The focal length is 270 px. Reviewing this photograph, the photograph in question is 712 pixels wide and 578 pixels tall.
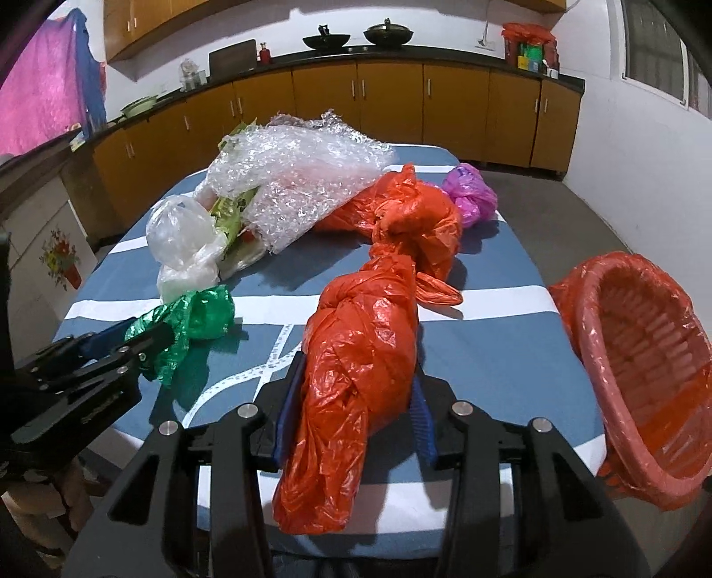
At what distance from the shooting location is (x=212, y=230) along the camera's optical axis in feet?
0.65

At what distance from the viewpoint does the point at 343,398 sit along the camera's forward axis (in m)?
0.09

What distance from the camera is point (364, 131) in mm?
1450

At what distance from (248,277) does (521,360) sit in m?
0.22

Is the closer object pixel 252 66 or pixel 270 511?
pixel 270 511

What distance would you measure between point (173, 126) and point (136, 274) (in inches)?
72.30

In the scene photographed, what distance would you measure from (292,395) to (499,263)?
0.20m

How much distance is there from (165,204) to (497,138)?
1852 mm

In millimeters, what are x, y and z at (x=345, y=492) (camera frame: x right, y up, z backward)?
(-3, -63, -68)

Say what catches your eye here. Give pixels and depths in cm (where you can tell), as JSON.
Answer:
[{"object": "red basket", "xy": [601, 369]}, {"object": "small purple bag", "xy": [472, 196], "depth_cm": 22.0}, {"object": "clear bag", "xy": [187, 240]}, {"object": "knotted orange bag", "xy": [361, 356], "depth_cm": 9.4}]

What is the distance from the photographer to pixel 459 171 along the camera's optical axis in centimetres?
23.7

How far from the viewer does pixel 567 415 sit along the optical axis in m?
0.11

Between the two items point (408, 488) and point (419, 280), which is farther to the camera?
point (419, 280)

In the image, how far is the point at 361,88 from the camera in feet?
4.12

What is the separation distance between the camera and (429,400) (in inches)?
3.19

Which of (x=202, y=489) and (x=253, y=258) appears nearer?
(x=202, y=489)

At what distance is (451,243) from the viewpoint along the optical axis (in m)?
0.17

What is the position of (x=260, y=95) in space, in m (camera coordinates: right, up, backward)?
(-0.571, 1.156, -1.261)
